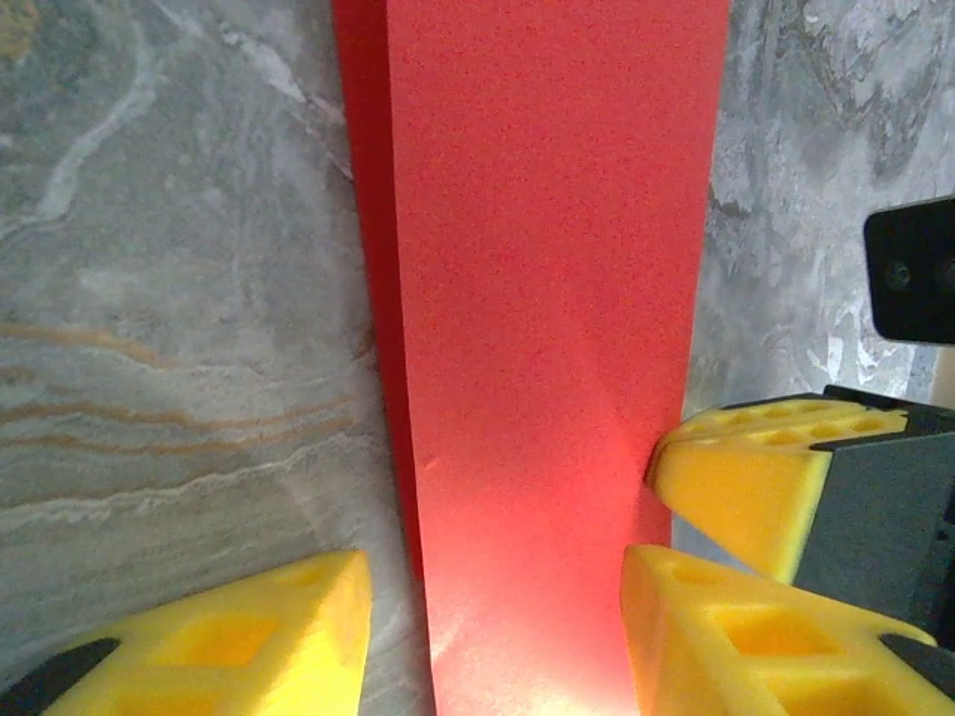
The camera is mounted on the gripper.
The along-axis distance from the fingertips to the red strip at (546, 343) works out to 3.6 cm.
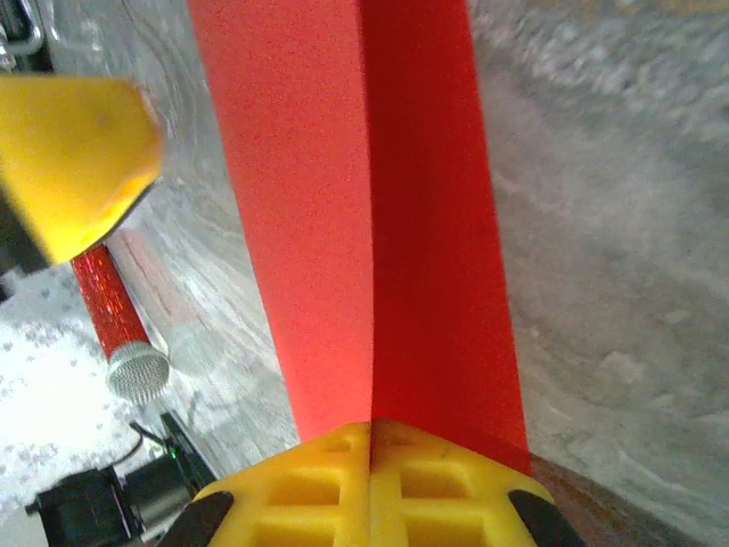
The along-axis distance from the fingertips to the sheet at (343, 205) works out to 2.7 cm.
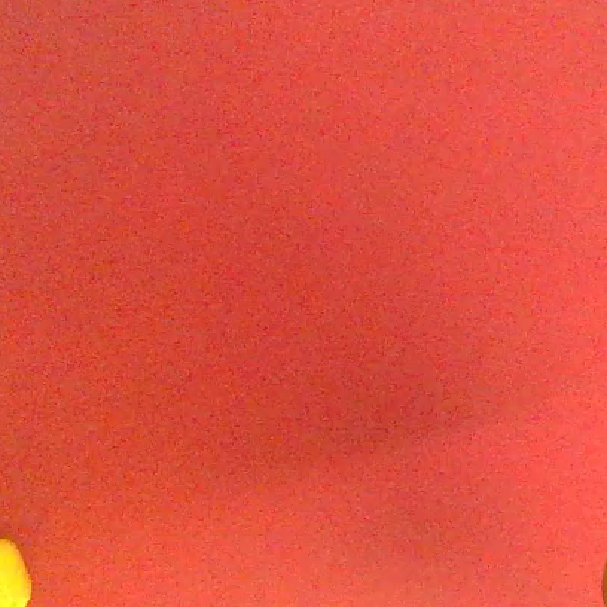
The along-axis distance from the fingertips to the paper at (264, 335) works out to 2.5 cm.
